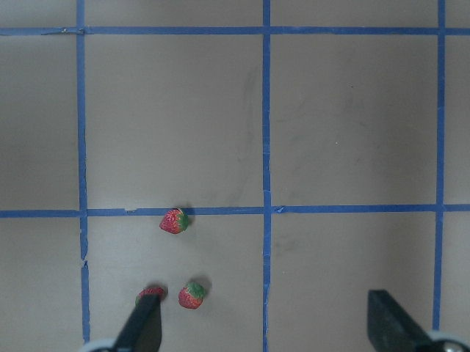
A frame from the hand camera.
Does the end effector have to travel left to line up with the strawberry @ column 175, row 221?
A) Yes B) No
A

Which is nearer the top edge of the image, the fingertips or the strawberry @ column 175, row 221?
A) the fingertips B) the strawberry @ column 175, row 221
B

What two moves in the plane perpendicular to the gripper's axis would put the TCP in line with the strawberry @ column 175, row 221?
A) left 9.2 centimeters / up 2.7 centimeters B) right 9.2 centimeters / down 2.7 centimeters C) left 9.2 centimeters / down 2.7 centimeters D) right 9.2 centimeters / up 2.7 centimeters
C

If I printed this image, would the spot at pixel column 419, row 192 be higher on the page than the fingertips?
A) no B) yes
B

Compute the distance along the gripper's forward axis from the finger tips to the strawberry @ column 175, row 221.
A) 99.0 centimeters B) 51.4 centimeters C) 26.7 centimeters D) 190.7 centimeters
C

